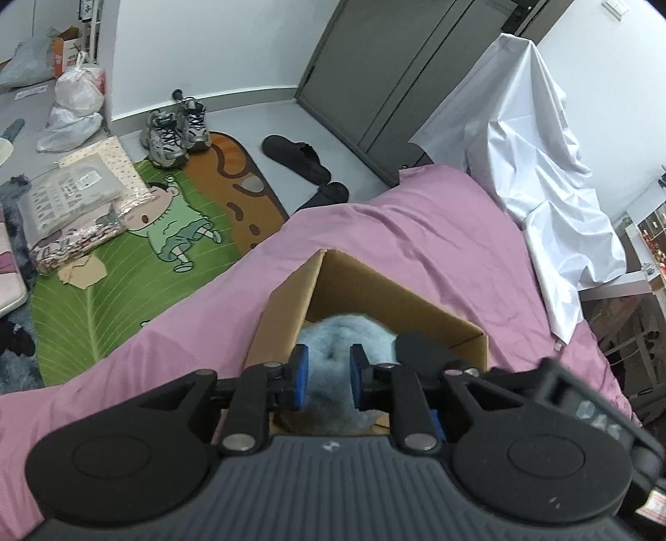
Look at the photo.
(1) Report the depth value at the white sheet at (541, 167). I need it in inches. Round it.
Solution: 23 inches
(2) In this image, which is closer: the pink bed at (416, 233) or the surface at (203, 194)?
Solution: the pink bed at (416, 233)
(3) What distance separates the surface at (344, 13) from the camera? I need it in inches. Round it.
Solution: 37 inches
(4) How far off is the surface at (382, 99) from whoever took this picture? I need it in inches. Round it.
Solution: 42 inches
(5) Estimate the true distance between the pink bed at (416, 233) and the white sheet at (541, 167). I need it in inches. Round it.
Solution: 20 inches
